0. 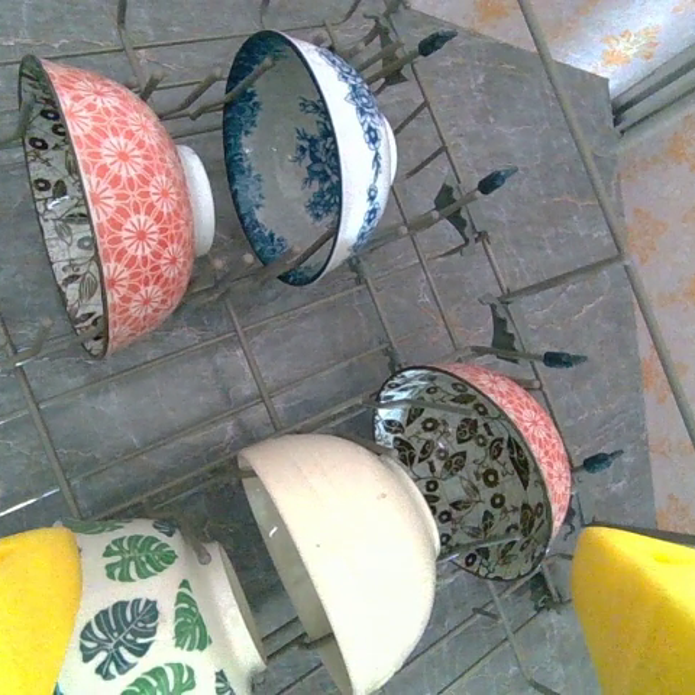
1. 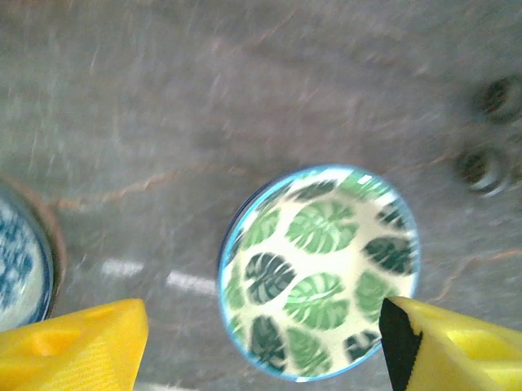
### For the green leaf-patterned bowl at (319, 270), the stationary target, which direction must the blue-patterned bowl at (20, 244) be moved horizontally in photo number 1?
Right.

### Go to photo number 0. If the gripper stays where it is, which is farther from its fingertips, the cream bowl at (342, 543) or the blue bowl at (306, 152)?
The blue bowl.

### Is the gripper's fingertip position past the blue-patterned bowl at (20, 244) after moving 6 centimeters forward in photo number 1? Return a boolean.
False

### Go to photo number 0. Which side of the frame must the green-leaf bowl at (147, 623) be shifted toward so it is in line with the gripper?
Right.

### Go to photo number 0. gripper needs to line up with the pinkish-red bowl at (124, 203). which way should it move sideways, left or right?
Left.

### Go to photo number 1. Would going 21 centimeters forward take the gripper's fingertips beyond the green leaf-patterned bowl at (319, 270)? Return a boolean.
True

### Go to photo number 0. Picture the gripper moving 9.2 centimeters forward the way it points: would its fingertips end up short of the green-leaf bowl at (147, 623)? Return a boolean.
False

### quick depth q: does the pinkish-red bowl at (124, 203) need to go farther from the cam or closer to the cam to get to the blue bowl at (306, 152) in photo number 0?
Farther.

